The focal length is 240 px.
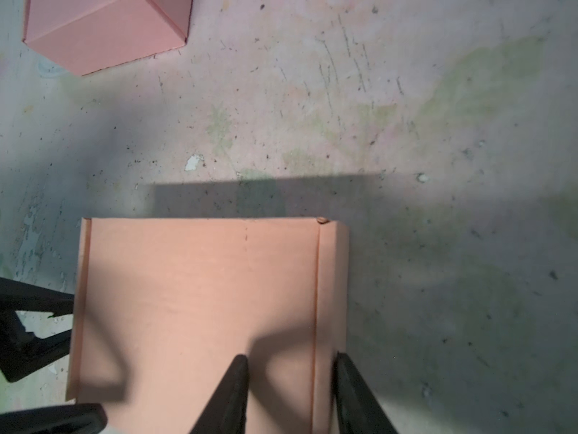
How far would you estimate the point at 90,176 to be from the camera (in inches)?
9.10

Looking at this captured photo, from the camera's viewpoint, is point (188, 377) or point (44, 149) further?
point (44, 149)

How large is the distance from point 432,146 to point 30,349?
26.3 centimetres

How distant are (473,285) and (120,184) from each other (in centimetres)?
25.4

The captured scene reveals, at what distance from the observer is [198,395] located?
0.340 feet

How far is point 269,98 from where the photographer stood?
15.6cm

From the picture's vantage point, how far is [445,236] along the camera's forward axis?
0.360ft

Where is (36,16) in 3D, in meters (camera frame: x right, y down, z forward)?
(-0.207, -0.154, 0.207)

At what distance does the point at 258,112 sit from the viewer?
6.24 inches

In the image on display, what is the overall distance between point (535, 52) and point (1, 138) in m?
0.527

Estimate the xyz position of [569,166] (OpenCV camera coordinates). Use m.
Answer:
(0.109, -0.018, 0.096)

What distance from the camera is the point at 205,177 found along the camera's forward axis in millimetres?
172

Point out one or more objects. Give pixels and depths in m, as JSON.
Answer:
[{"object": "folded pink box", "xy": [104, 33], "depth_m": 0.192}, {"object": "narrow folded edge strip", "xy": [333, 286], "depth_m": 0.087}]

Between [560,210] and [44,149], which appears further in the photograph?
[44,149]

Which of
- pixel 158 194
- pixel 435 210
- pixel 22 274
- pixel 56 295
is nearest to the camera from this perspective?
pixel 435 210

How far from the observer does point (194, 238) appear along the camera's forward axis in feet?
0.372

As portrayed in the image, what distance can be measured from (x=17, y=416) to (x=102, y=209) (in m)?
0.160

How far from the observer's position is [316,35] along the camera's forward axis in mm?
147
